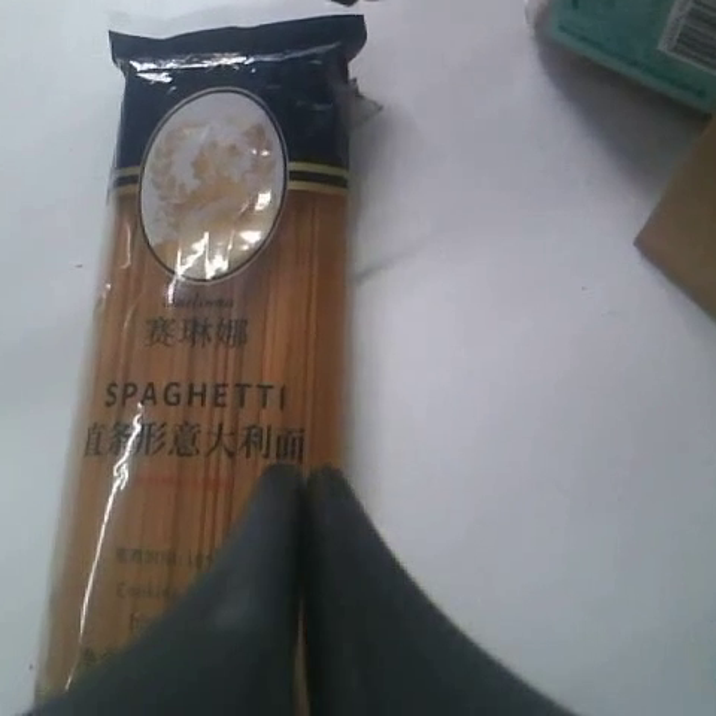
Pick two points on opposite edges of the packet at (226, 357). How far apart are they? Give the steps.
Actual size: about 8.4 cm
Endpoints: (93, 343), (345, 371)
Size in pixels = sqrt((345 - 93)^2 + (371 - 343)^2) = 254 px
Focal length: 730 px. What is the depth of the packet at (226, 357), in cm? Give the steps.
Depth = focal length * actual size / size in pixels = 730 * 8.4 / 254 = 24.1 cm
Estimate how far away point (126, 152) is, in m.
0.264
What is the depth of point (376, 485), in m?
0.236
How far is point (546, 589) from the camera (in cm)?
21.8
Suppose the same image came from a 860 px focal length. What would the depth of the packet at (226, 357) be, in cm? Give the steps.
Depth = focal length * actual size / size in pixels = 860 * 8.4 / 254 = 28.4 cm
